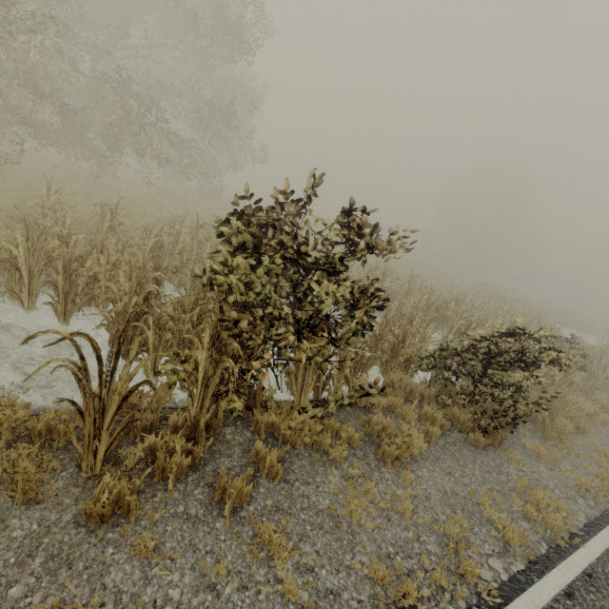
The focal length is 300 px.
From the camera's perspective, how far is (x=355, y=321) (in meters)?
3.99

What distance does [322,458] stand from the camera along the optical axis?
456 centimetres

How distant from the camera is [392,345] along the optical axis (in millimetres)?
7191

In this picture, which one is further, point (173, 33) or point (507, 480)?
point (173, 33)

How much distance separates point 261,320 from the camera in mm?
4098

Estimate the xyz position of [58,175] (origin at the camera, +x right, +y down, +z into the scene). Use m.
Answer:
(-12.01, -6.30, 14.87)

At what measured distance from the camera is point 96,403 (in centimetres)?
431

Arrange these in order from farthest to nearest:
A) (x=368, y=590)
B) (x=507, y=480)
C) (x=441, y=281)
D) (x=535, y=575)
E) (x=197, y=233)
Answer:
(x=441, y=281) → (x=197, y=233) → (x=507, y=480) → (x=535, y=575) → (x=368, y=590)

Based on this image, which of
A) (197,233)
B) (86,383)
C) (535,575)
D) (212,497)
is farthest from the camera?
(197,233)

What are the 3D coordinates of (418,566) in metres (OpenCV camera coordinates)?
(1.32, 3.05, 3.54)

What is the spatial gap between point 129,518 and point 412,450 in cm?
390

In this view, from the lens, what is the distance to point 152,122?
51.5 ft

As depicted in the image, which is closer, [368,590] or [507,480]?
[368,590]

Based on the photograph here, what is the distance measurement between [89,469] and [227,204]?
28.2 m

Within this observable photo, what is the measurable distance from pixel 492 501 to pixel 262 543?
3.96m

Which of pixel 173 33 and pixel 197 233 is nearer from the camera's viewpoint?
pixel 197 233

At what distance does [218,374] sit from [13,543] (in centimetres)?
218

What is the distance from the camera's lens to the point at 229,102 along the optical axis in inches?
683

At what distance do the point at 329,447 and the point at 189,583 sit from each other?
7.99 feet

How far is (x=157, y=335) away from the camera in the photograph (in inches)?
197

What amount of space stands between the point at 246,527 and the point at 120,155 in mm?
19412

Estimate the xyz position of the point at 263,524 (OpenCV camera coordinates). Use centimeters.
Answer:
(-46, 246, 339)
